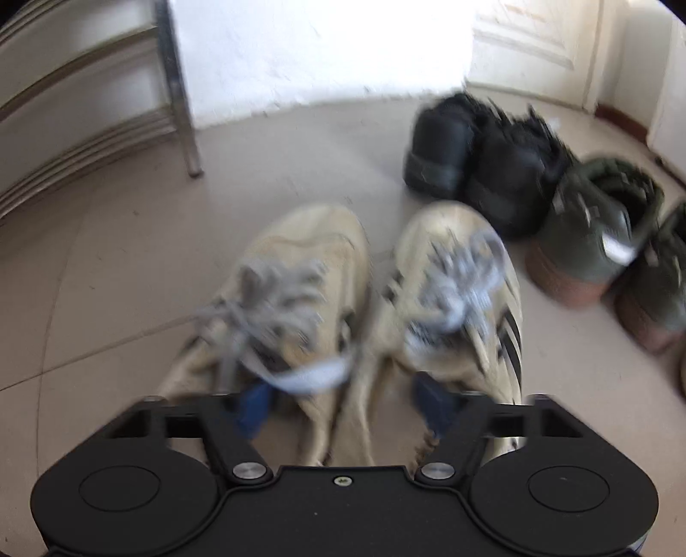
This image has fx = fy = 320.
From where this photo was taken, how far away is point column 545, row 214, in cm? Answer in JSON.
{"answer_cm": 24.3}
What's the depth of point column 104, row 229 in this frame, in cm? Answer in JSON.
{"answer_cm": 28.2}
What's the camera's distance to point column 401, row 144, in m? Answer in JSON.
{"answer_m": 0.385}
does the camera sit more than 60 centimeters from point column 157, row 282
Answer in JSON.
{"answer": false}
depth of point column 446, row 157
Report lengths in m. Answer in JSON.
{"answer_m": 0.260}
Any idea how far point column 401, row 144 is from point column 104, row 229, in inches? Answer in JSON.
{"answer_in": 15.2}
